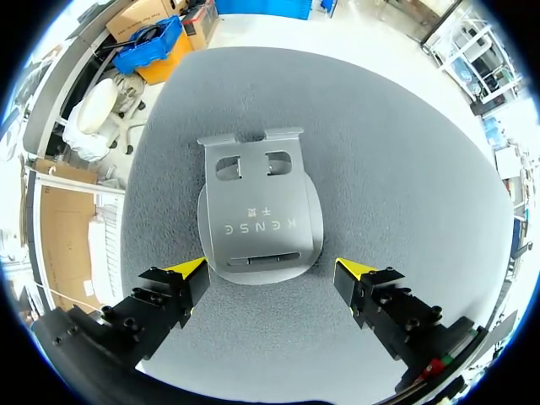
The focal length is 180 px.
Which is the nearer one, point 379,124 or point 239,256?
point 239,256

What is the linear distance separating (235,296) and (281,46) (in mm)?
222

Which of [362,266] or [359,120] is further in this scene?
[359,120]

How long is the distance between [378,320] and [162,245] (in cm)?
13.9

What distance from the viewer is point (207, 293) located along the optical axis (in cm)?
10.9

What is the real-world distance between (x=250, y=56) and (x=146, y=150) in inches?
4.92

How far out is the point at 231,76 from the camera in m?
0.124

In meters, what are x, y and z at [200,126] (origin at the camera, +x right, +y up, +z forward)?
(-0.054, 0.054, 0.119)

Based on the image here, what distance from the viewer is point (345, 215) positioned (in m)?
0.118

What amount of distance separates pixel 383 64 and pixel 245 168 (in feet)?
1.097

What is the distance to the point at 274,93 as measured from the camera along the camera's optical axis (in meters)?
0.123

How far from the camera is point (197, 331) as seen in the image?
106 millimetres

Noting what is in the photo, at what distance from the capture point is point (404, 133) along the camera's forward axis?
126mm

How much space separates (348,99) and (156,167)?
0.165 meters

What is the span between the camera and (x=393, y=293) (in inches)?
2.18

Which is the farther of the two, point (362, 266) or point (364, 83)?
point (364, 83)

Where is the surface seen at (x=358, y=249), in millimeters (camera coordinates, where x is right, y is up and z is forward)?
(64, -38, 116)

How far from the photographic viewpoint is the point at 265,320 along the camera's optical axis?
109 millimetres

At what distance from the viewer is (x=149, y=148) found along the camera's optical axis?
0.116m

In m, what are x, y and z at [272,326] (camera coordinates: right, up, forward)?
(0.001, -0.097, 0.109)

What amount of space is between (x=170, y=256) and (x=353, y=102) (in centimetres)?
19.1
